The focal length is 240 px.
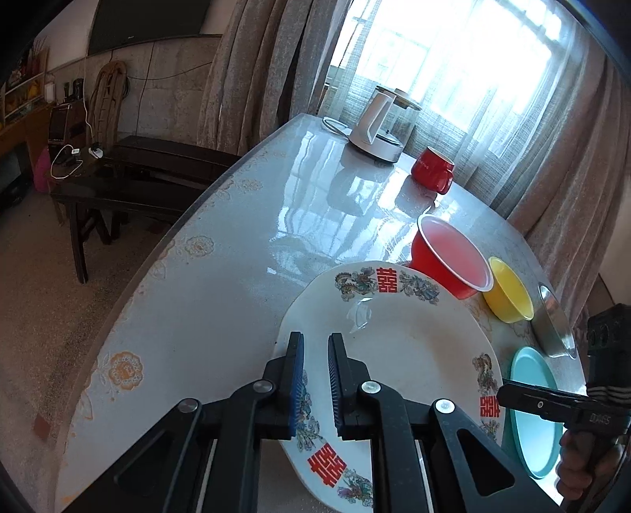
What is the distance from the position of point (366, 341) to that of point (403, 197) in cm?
31.8

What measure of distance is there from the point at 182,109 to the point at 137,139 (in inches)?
12.80

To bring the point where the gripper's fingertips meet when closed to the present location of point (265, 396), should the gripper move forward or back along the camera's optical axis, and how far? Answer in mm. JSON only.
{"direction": "back", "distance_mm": 59}

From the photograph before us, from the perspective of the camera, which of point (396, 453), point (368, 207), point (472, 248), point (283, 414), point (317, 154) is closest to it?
point (396, 453)

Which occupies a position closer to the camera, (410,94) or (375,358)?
(375,358)

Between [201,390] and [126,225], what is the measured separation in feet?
4.833

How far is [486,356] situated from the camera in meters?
0.168

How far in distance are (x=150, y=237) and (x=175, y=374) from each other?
1.320 metres

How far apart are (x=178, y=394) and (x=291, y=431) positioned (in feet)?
0.309

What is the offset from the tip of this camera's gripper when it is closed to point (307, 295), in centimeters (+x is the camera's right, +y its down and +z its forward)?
(-0.4, -2.2, 1.8)

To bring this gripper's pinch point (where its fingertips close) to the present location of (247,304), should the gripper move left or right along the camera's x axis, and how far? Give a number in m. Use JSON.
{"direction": "left", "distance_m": 0.048}

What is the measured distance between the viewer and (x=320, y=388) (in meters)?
0.129

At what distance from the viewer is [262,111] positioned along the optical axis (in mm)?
712

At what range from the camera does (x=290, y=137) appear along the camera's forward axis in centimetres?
42.8

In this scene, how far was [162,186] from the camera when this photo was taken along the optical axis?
73.1cm

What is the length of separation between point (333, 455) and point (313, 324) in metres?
0.078

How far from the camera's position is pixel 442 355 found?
7.12 inches

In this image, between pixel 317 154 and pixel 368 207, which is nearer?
pixel 368 207

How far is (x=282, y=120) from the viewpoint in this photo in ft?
2.559

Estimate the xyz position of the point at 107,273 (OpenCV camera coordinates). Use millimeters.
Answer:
(-1050, -8, 897)

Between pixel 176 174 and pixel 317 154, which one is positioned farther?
pixel 176 174

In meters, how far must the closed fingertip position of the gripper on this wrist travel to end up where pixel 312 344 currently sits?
0.010

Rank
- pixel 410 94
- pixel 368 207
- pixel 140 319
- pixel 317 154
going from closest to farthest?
pixel 140 319, pixel 368 207, pixel 317 154, pixel 410 94

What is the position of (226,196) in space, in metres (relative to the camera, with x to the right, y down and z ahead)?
(-0.097, -0.087, 0.245)

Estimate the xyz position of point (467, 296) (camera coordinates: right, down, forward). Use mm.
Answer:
(156, 21, 210)

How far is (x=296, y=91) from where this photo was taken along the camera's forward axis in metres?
0.687

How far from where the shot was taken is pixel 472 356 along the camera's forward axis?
17.2 centimetres
